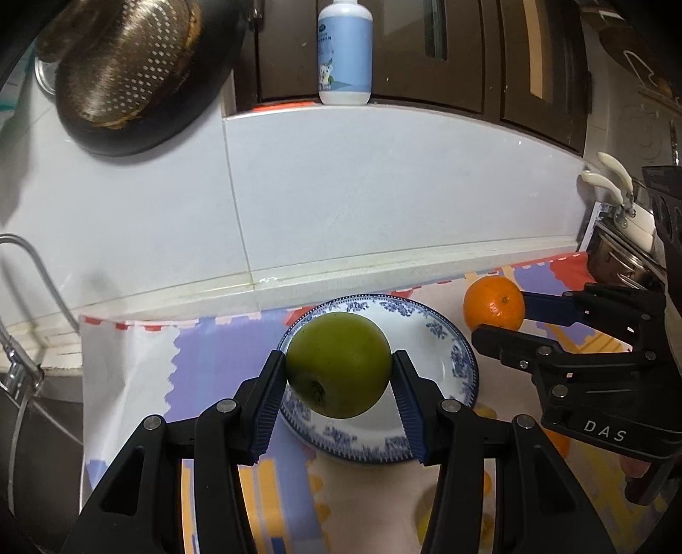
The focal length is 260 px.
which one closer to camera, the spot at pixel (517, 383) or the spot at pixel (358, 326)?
The spot at pixel (358, 326).
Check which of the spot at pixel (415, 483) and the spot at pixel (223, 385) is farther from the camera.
The spot at pixel (223, 385).
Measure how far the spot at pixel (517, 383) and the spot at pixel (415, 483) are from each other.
166 millimeters.
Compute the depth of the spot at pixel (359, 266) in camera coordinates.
345 millimeters.
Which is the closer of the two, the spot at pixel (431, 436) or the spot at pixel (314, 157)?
The spot at pixel (431, 436).
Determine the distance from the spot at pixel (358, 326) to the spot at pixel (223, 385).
214 millimeters.
